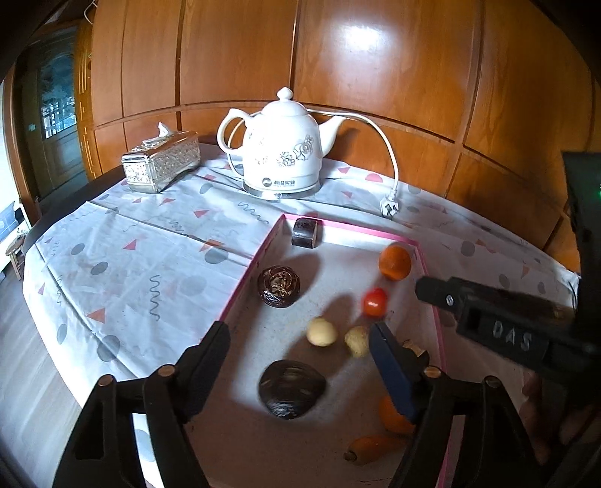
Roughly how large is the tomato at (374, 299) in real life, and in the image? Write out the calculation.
Actual span ~ 2.8 cm
Endpoints: (373, 317), (376, 287)
Span in the image = sqrt((376 - 373)**2 + (317 - 287)**2) = 30 px
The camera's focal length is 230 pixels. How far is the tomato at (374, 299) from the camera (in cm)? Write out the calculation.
Depth = focal length * actual span / span in the image = 230 * 2.8 / 30 = 21.5 cm
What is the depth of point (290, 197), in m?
0.394
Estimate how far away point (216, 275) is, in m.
0.248
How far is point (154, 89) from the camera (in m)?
0.487
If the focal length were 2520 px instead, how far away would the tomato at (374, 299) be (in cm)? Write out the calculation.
Depth = focal length * actual span / span in the image = 2520 * 2.8 / 30 = 235.2 cm
